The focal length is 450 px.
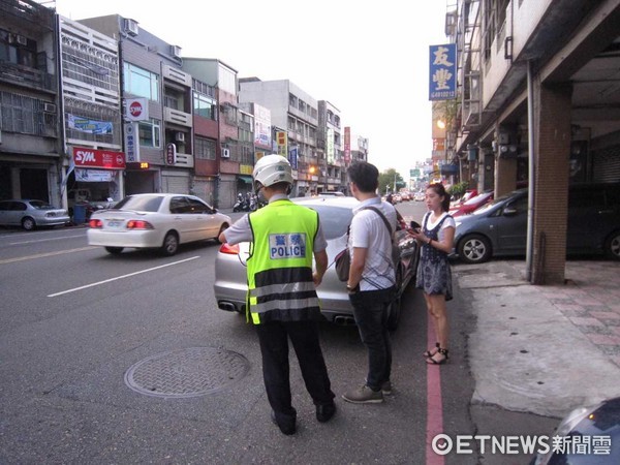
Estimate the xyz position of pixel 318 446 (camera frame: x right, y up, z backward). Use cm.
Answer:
(6, -137, -287)

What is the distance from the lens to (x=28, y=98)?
77.5 feet

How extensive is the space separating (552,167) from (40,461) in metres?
7.54

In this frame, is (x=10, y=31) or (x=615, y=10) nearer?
(x=615, y=10)

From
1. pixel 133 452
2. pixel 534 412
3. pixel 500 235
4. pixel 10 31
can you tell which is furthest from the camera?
pixel 10 31

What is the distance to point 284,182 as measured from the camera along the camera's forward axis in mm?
3045

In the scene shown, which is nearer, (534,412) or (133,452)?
(133,452)

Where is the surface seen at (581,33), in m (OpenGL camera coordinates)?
(3.22, 2.36, -5.32)

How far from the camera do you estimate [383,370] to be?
342cm

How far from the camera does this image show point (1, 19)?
908 inches

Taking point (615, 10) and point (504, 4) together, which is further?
point (504, 4)

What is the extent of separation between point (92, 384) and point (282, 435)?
1780 mm

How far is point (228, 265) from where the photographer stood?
5.00 metres

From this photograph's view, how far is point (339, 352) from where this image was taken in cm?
450

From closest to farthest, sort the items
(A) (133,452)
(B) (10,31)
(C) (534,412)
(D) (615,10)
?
(A) (133,452) → (C) (534,412) → (D) (615,10) → (B) (10,31)

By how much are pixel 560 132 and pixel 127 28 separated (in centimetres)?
3170

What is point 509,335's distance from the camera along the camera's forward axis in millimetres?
4984

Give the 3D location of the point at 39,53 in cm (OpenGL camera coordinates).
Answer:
(-1507, 1000, -2500)

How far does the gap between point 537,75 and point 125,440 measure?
766 centimetres

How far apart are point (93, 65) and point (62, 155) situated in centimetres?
642

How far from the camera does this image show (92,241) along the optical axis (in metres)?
10.3

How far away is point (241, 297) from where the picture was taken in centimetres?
485

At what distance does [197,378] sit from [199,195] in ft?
121
